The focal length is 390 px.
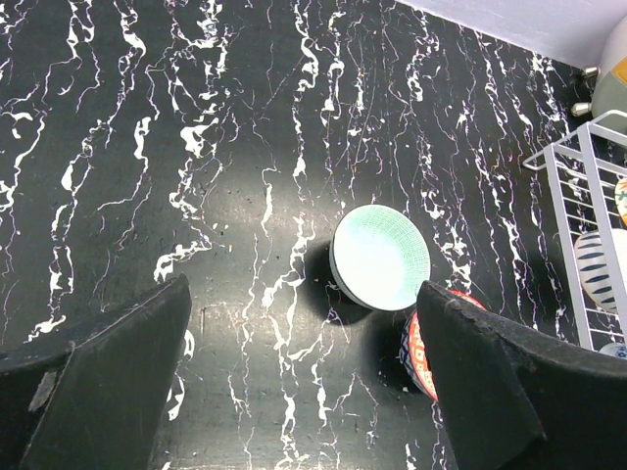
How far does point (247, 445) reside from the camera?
34.1cm

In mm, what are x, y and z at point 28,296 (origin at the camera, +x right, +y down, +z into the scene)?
(-236, 50, 323)

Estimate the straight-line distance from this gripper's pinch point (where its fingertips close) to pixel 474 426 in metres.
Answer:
0.073

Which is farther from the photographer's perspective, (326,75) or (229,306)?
(326,75)

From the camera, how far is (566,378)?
0.073 meters

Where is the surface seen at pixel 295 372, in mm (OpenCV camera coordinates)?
(-11, 133, 377)

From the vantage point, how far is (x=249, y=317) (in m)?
0.379

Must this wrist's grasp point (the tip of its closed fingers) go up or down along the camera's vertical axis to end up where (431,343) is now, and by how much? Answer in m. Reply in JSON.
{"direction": "down", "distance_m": 0.018}

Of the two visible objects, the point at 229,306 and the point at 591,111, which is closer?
the point at 229,306

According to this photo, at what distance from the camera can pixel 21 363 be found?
73 mm

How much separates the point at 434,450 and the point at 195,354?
267 millimetres

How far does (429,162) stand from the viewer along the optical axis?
1.751ft

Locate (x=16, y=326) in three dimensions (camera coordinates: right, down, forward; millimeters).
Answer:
(-239, 73, 313)

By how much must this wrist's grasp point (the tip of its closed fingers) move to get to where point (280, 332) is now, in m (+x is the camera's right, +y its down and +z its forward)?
(-0.024, 0.076, 0.236)

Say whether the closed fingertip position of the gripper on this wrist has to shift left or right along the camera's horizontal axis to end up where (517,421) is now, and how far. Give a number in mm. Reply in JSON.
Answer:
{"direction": "right", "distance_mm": 51}

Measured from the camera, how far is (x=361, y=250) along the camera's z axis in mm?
415

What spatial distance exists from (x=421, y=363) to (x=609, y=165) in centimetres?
48.4

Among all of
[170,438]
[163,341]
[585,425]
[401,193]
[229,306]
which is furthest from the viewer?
[401,193]

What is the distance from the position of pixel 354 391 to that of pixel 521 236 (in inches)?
13.46

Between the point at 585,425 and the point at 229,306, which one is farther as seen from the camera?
the point at 229,306

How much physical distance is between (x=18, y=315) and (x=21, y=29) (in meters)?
0.301

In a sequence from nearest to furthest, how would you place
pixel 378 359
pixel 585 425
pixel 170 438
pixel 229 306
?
pixel 585 425, pixel 170 438, pixel 229 306, pixel 378 359

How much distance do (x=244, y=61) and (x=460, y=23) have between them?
1.408ft

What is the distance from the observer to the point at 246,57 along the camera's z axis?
0.487 m

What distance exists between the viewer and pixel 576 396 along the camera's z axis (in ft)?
0.232

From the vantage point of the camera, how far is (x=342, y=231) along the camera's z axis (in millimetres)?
391

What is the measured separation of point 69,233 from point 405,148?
413 mm
